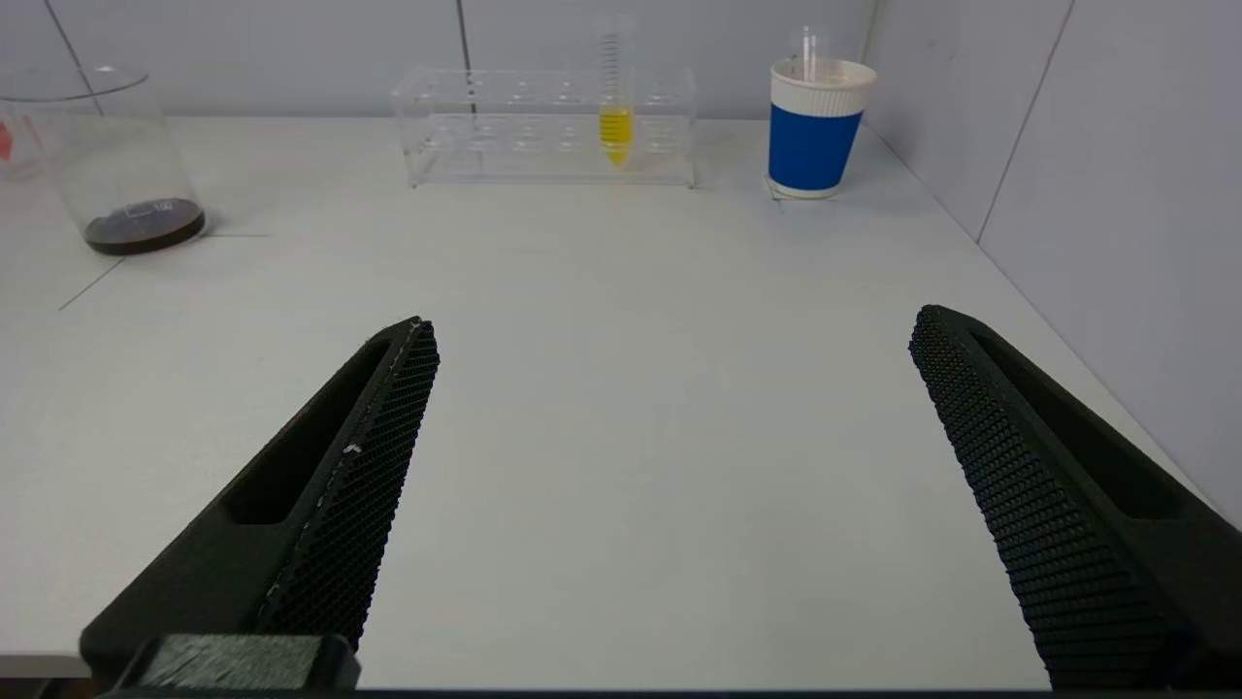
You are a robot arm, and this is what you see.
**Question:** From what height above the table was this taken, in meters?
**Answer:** Around 0.22 m

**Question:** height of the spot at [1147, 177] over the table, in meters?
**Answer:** Around 0.10 m

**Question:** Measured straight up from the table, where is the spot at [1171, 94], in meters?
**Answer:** Around 0.13 m

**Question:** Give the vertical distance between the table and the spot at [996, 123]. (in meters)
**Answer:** Around 0.08 m

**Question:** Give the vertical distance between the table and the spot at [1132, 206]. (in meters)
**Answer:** Around 0.08 m

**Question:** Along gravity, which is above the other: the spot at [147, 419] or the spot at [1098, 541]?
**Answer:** The spot at [1098, 541]

